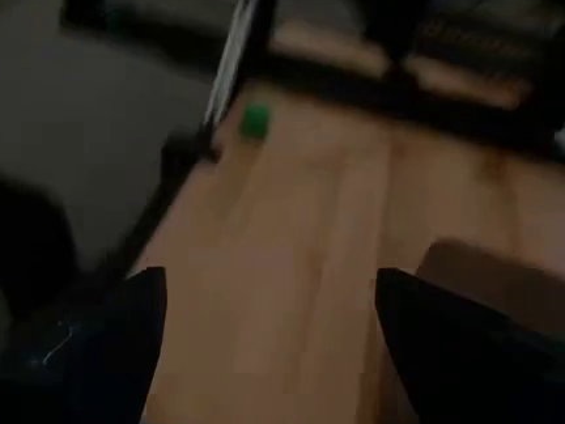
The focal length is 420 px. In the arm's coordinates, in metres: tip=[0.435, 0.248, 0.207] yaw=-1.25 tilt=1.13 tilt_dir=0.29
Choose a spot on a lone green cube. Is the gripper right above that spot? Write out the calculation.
Lone green cube: at (256, 119)
Spot straight below the gripper: below the picture
Error right in the picture ≈ 0.025 m
Error up in the picture ≈ 0.339 m
Picture right, in the arm's axes = (cos(yaw), sin(yaw)) = (cos(-1.25), sin(-1.25)) = (0.315, -0.949)
Picture up, in the arm's axes = (-sin(yaw), cos(yaw)) = (0.949, 0.315)
Move = error right × picture right + error up × picture up = 0.025 × (0.315, -0.949) + 0.339 × (0.949, 0.315) = (0.330, 0.083) m
Goal = tip + move = (0.435, 0.248) + (0.330, 0.083) = (0.765, 0.331) m
Length of the move = √(0.330² + 0.083²) = 0.340 m
Lined up (within 0.02 m)? 0.340 ≥ 0.02, so no
